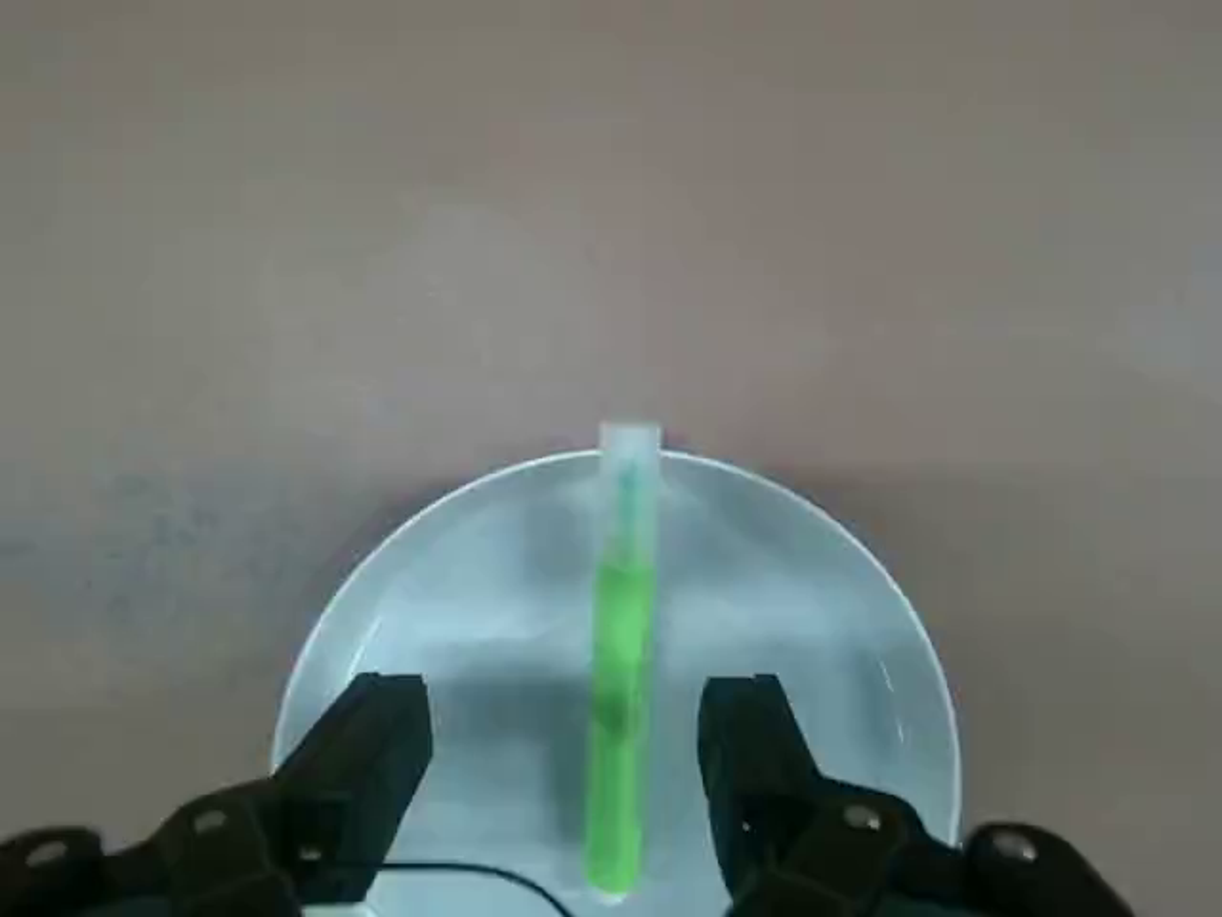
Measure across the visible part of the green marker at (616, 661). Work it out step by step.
True size ≈ 1.6 cm
Opposite edges: (592, 661), (651, 663)
Size in the image = sqrt((651 - 592)^2 + (663 - 661)^2) = 59 px
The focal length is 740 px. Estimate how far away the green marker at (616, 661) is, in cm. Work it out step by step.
Distance from the camera = focal length * true size / size in the image = 740 * 1.6 / 59 = 20.1 cm
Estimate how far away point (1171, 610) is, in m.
0.223
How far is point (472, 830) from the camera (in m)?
0.209
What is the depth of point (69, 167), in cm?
20.3
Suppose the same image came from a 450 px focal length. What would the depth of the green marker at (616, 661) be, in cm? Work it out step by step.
Distance from the camera = focal length * true size / size in the image = 450 * 1.6 / 59 = 12.2 cm
